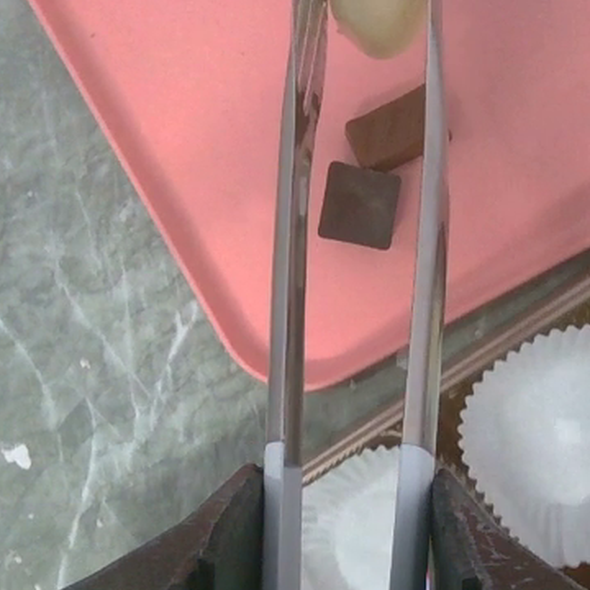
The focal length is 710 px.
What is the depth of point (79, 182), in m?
0.285
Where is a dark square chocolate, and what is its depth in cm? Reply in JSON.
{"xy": [361, 190], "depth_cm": 25.3}
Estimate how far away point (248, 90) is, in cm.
26.8
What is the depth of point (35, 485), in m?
0.311
